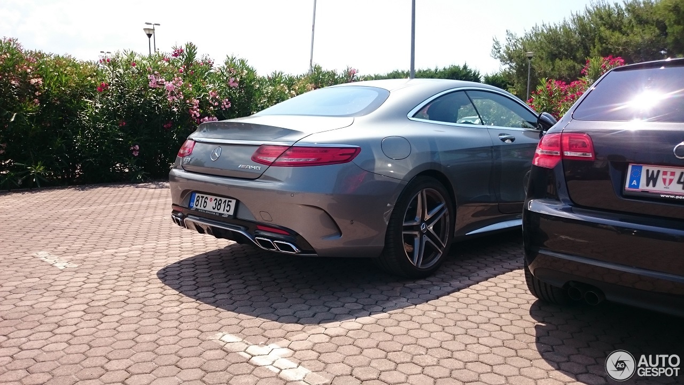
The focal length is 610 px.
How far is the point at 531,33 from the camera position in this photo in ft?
170

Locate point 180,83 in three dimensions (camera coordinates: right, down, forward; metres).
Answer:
(-3.19, -2.16, 11.97)

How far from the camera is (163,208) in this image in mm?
8430

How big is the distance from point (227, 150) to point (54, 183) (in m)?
8.05

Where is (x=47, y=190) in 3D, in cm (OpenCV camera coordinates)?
(-508, -4, 1048)

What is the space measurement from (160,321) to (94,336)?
39cm

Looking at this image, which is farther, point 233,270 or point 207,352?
point 233,270

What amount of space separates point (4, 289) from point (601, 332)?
410cm

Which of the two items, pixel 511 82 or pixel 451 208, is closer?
pixel 451 208

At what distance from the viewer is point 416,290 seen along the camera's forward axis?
4.36 metres

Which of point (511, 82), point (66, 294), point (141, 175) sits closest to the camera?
point (66, 294)

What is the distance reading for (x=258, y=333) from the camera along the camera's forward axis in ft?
11.6

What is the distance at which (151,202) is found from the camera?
355 inches

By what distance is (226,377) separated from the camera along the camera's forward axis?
2.96 meters

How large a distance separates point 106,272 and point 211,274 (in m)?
0.87

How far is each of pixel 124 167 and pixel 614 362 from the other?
401 inches

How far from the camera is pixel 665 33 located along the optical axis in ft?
136

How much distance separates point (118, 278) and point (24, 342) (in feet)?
4.41

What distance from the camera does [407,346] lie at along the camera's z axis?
11.0ft

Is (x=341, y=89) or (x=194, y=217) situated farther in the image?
(x=341, y=89)

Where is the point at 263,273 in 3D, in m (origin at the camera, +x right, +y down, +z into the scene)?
(-0.62, 0.64, 4.81)

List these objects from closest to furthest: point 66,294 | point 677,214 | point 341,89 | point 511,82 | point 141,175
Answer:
point 677,214 → point 66,294 → point 341,89 → point 141,175 → point 511,82

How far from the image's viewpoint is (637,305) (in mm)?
3037
